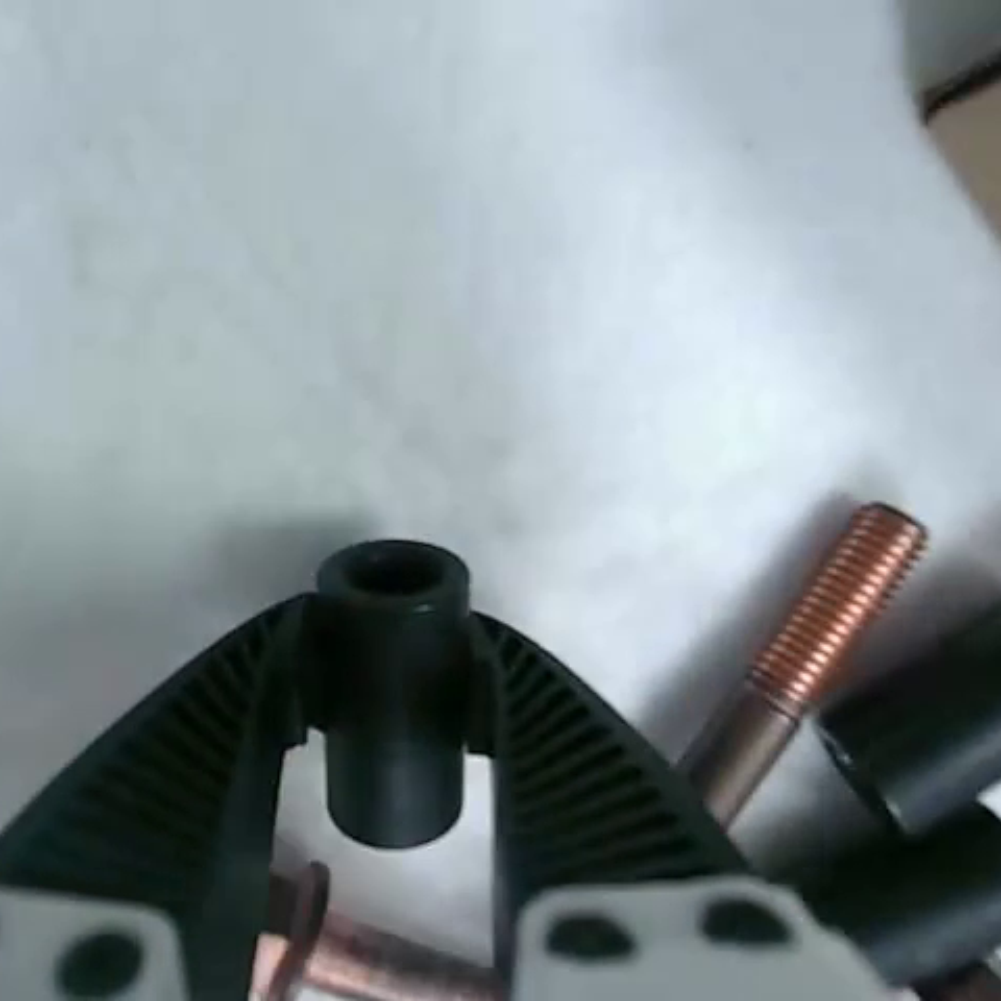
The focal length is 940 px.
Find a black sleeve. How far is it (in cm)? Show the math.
Position in the image: (393, 730)
Endpoints: (393, 541), (393, 847)
Size in pixels = 847 - 541 = 306 px
Physical size: about 4.1 cm
Distance from the camera = focal length * physical size / size in pixels = 940 * 4.1 / 306 = 12.6 cm
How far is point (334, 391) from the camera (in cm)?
12.5
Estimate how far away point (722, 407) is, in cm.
12.5
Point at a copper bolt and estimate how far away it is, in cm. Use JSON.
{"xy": [801, 649], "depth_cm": 12.2}
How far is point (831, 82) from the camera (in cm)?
11.9
